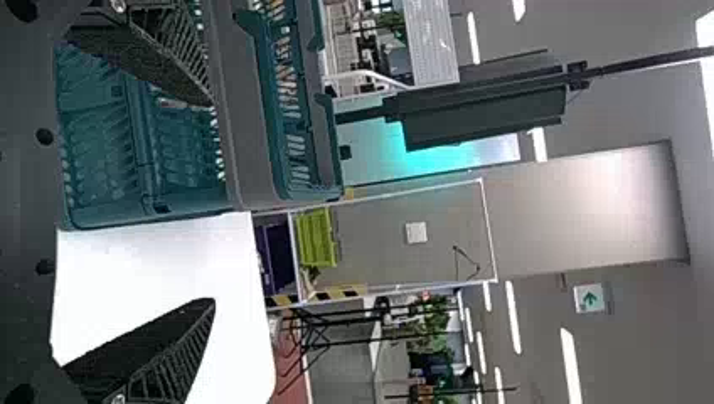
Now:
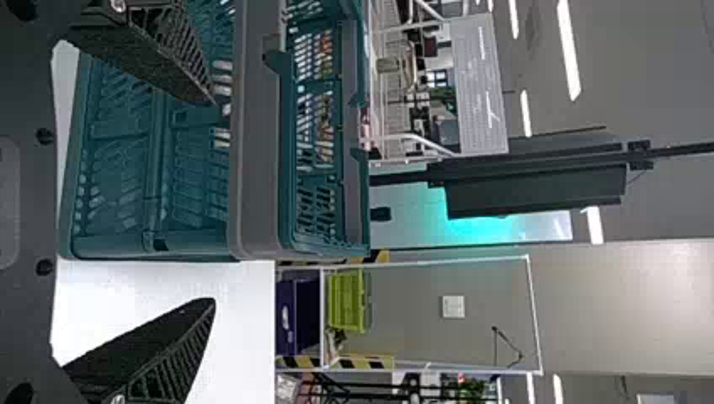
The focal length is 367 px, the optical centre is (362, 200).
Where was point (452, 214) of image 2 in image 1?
[411, 146]
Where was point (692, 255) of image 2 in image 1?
[621, 163]
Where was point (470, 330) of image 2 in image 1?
[432, 252]
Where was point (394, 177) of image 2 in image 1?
[351, 115]
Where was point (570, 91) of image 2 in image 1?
[515, 12]
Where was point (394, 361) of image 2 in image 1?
[367, 287]
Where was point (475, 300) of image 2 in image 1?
[436, 224]
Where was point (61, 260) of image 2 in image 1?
[61, 233]
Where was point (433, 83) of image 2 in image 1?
[378, 8]
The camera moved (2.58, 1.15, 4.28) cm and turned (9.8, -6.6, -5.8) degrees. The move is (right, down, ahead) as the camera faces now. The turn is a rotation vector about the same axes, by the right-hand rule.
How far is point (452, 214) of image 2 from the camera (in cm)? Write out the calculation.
Match in image 1: (411, 146)
Lens distortion: small
With the camera's turn undone = (411, 146) rotated by (-9.8, 6.6, 5.8) degrees = (456, 216)
Parallax in x = 456 − 452 = 4 px, too small to triangulate
Depth by eye ≈ 163.8 cm
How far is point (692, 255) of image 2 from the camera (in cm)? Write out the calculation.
Match in image 1: (621, 163)
Lens distortion: small
With the camera's turn undone = (621, 163) rotated by (-9.8, 6.6, 5.8) degrees = (691, 257)
Parallax in y = 257 − 255 = 2 px, too small to triangulate
Depth by eye ≈ 193.5 cm
